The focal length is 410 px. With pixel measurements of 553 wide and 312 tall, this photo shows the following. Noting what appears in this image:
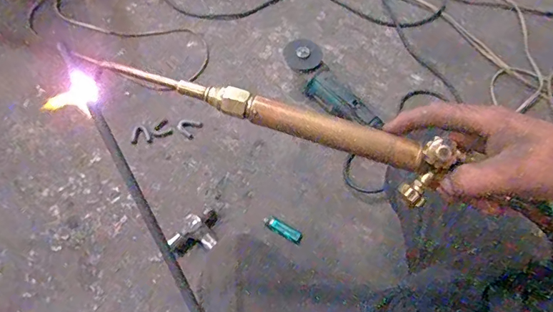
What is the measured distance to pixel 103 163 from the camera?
907mm

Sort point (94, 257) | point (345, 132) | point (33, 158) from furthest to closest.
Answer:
point (33, 158)
point (94, 257)
point (345, 132)

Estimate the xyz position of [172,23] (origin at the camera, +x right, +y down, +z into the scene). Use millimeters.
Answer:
(-274, -348, 1082)

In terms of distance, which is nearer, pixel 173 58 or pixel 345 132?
pixel 345 132

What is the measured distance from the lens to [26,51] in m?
1.053

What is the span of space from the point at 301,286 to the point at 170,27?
79.0cm

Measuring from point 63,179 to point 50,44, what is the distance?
0.399 metres

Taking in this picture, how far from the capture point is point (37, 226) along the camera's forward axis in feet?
2.784

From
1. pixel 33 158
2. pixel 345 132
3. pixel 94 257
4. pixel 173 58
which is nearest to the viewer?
pixel 345 132

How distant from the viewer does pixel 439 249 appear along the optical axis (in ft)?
1.740

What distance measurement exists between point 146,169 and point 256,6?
1.778 ft

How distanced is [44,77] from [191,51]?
37.0 centimetres

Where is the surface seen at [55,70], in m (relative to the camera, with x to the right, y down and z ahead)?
(-0.556, -0.215, 1.032)

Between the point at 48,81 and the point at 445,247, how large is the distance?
967mm

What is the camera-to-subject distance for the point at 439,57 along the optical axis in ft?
3.494

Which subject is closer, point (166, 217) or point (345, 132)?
point (345, 132)

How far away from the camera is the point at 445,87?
3.360ft

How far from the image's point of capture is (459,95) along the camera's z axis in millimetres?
1019

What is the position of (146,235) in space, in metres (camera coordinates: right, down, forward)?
(-0.266, 0.163, 0.842)

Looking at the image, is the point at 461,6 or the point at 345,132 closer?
the point at 345,132

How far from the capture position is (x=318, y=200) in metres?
0.889

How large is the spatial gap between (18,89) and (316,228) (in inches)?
31.41

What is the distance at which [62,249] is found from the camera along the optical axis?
829 millimetres
